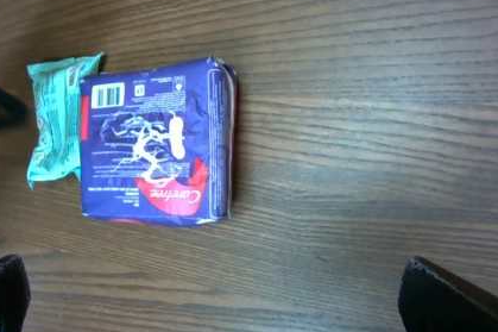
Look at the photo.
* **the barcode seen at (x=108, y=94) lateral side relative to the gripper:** Left
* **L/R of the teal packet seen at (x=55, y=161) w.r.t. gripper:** Left
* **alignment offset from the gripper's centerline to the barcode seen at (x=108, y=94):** Left: 85 millimetres, then down: 28 millimetres
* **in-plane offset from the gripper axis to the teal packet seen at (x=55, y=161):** Left: 152 millimetres, then down: 104 millimetres
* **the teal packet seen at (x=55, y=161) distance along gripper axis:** 254 millimetres
